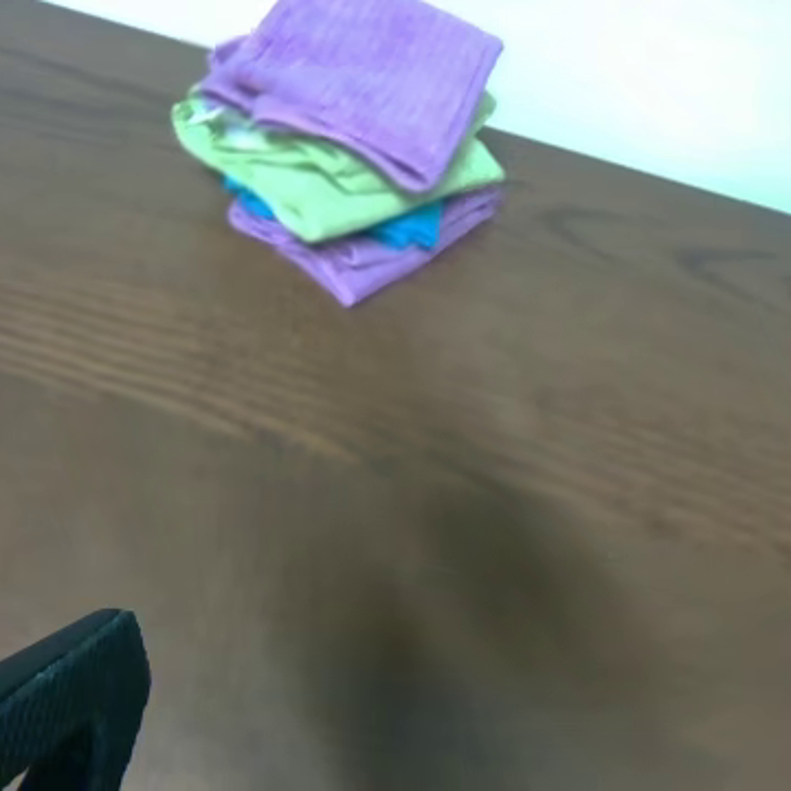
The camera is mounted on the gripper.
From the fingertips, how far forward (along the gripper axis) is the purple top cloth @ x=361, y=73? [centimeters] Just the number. 36.8
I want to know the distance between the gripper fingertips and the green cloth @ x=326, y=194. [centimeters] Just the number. 35.1
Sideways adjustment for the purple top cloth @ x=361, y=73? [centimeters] 5.9 to the left
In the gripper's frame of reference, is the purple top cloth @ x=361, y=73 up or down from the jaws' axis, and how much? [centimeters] 5.9 up
